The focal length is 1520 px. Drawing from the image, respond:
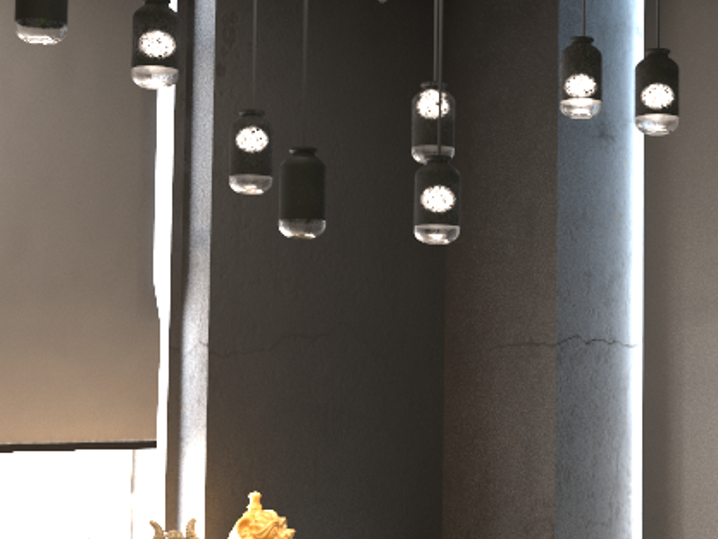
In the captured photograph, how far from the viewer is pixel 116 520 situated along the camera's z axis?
597 centimetres

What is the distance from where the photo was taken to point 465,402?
6.15m

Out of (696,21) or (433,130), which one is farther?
(696,21)

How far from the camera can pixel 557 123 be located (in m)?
5.78

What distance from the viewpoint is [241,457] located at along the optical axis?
5714 millimetres

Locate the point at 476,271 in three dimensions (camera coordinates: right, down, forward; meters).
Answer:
(0.47, 0.01, 6.14)

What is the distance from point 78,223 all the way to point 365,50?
53.5 inches

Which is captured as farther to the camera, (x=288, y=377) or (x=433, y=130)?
(x=288, y=377)

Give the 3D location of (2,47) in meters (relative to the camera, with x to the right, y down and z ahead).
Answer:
(-1.26, -0.79, 5.48)

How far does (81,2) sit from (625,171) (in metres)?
2.18

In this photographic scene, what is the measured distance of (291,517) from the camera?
5.83 meters

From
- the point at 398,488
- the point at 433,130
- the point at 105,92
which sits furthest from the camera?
the point at 398,488

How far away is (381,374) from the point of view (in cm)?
609

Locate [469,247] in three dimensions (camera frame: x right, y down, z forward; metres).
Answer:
(0.45, -0.09, 6.18)

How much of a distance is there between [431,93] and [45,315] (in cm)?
190

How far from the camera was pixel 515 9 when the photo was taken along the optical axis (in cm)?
601

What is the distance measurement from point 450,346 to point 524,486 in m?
0.71

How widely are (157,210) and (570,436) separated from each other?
5.93 ft

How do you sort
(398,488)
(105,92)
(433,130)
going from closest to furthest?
(433,130) → (105,92) → (398,488)

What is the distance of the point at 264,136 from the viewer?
4281mm

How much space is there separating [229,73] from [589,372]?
178cm

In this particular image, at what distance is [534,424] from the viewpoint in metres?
5.80

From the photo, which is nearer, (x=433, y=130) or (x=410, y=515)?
(x=433, y=130)
